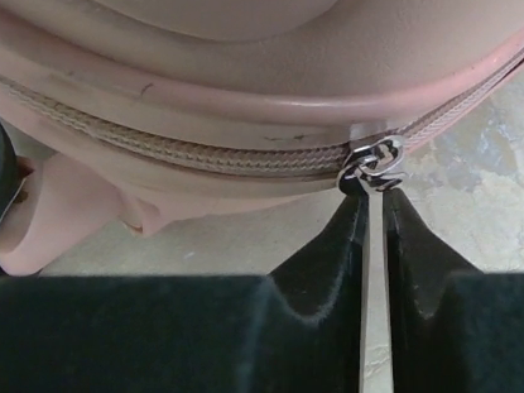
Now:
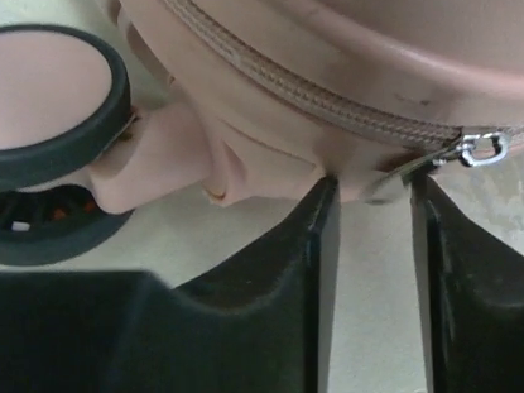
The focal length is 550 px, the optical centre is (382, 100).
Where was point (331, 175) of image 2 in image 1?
moved
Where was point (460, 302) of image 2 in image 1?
on the gripper
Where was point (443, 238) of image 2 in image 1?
on the gripper
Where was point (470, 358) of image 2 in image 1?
on the gripper
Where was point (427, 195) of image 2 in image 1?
on the gripper
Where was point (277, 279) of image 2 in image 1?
on the gripper
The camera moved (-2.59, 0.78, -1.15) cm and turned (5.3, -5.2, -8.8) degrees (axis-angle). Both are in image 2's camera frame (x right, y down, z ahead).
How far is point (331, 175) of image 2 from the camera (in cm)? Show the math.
In image 1: it moved, so can't triangulate
Depth ≈ 14.0 cm
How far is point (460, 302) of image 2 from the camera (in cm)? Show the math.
In image 1: it moves with the camera, so can't triangulate
Depth ≈ 6.8 cm
